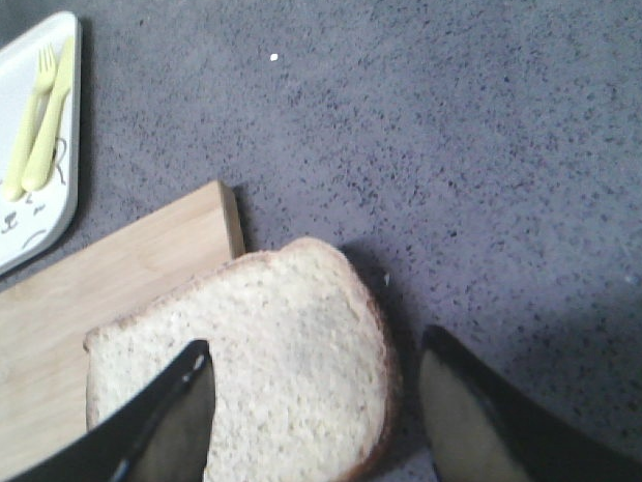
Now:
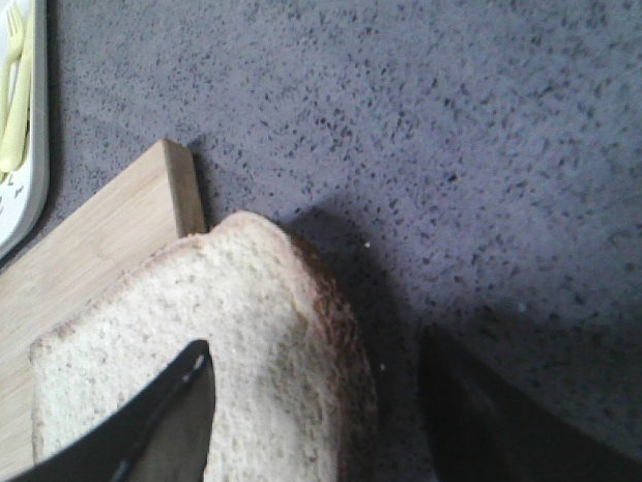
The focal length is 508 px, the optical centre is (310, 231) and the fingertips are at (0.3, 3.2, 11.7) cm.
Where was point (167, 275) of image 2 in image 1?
[237, 279]
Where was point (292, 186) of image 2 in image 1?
[326, 228]
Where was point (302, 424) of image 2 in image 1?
[356, 384]
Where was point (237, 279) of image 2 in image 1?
[302, 285]
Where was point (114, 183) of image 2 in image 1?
[164, 211]
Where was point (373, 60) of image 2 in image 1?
[396, 147]
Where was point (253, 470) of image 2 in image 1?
[314, 417]
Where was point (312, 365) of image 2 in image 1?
[364, 345]
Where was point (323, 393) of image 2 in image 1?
[373, 362]
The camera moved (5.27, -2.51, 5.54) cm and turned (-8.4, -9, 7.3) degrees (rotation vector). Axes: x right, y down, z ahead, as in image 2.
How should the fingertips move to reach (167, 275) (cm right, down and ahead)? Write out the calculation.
Same point in image 1: (237, 279)
Lens distortion: small
With the camera's turn undone = (237, 279) rotated by (8.4, 9, -7.3) degrees = (319, 208)
Shift in x = 319 - 167 = 152 px
Pixels from centre = 319 - 310 = 9 px
Depth = (focal length * move right - pixels from centre * move ahead) / shift = (508 * 5.27 - 9 * 5.54) / 152 = (2677.16 - 49.86) / 152 = 2627.3 / 152 = 17.3 cm
Right of the camera = (x - centre x) * depth / focal length = (167 - 310) * 17.3 / 508 = -4.9 cm
Down from the camera = (y - centre y) * depth / focal length = (275 - 231) * 17.3 / 508 = 1.5 cm
Offset = (right, down, depth) - fingertips = (-4.9, 1.5, 17.3) - (0.3, 3.2, 11.7) = (-5.2, -1.7, 5.6) cm
Is that point where the fingertips would close? no
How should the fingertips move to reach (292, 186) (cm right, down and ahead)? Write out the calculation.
Same point in image 1: (326, 228)
Lens distortion: small
With the camera's turn undone = (326, 228) rotated by (8.4, 9, -7.3) degrees = (402, 145)
Shift in x = 402 - 292 = 110 px
Pixels from centre = 402 - 310 = 92 px
Depth = (focal length * move right - pixels from centre * move ahead) / shift = (508 * 5.27 - 92 * 5.54) / 110 = (2677.16 - 509.68) / 110 = 2167.48 / 110 = 19.7 cm
Right of the camera = (x - centre x) * depth / focal length = (292 - 310) * 19.7 / 508 = -0.7 cm
Down from the camera = (y - centre y) * depth / focal length = (186 - 231) * 19.7 / 508 = -1.7 cm
Offset = (right, down, depth) - fingertips = (-0.7, -1.7, 19.7) - (0.3, 3.2, 11.7) = (-1.0, -4.9, 8.0) cm
Is that point where the fingertips would close? no
